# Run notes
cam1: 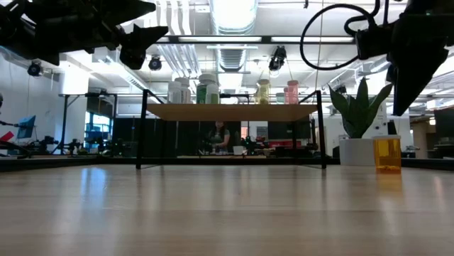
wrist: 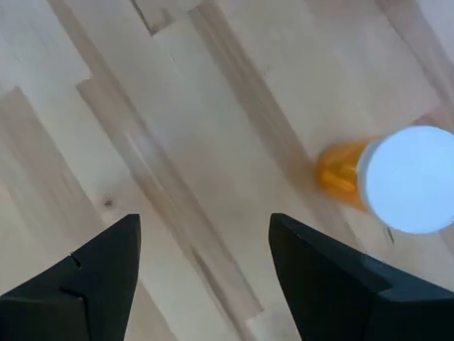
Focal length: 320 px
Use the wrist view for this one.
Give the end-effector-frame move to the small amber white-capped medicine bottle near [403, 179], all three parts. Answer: right 0.08 meters / up 0.01 meters / forward 0.03 meters
